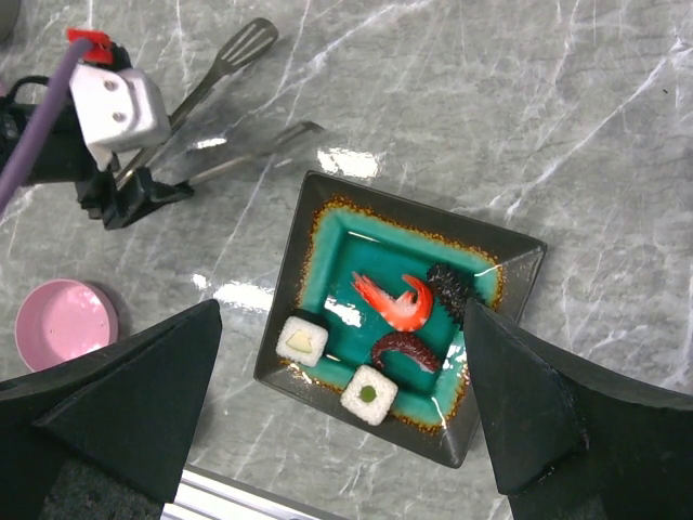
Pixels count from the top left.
Tell me how far the end effector's fingertips are from the orange-red shrimp at (405, 313). A rough figure will do. Approximately 22 cm
How much more must the gripper move forward for its fingers to be level with the square teal plate at (352, 228)? A rough figure will do. Approximately 18 cm
